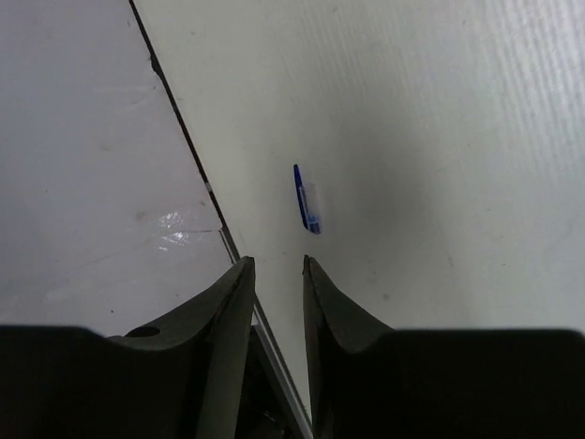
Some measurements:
[request] Checking: how far is the surface at column 101, row 91 from my camera right now?
[reply] about 0.298 m
[request] Estimate the camera's range to the surface at column 356, row 139.
[reply] about 0.235 m
[request] Determine the distance from the surface at column 287, row 240 to the surface at column 457, row 62.
[reply] about 0.161 m
[request] Is the surface at column 441, row 289 less than 0.2 m from the camera? (Y/N)
[reply] N
[request] Give the depth of the surface at column 287, row 240 relative to the camera.
[reply] about 0.280 m
[request] distance camera the surface at column 457, row 62
[reply] about 0.200 m
[request] What's the camera depth reading for the surface at column 523, row 105?
[reply] about 0.195 m
[request] Find the distance between the surface at column 356, row 139 and the surface at column 101, row 91.
[reply] about 0.213 m
